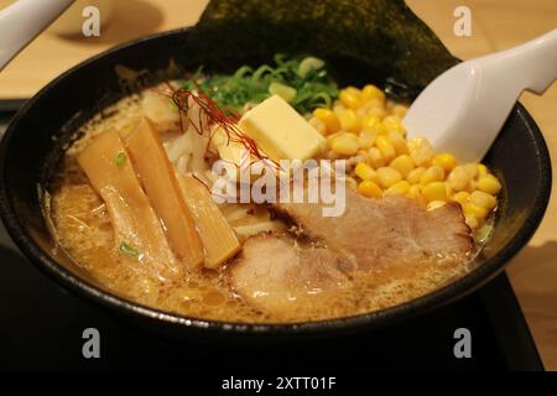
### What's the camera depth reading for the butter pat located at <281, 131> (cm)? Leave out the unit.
36.1

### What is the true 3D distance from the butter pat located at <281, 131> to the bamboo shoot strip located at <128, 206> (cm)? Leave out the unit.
6.6

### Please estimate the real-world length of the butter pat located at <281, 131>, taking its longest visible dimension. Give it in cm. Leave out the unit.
3.3

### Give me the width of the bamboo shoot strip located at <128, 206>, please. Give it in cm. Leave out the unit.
1.5

